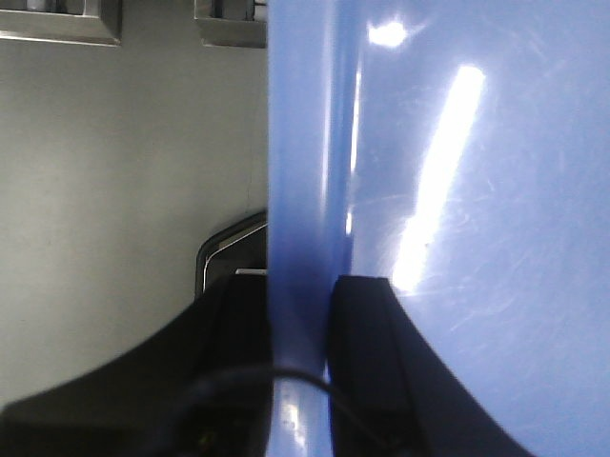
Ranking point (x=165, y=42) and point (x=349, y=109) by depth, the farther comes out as point (x=165, y=42).
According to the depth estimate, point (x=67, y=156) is 938 mm from the camera.
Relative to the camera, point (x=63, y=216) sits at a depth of 970 mm.
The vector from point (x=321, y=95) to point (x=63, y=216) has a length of 983 mm.
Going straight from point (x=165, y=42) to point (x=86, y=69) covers 182 mm.
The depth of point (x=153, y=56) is 968 mm.
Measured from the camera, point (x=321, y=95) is 113 mm away.
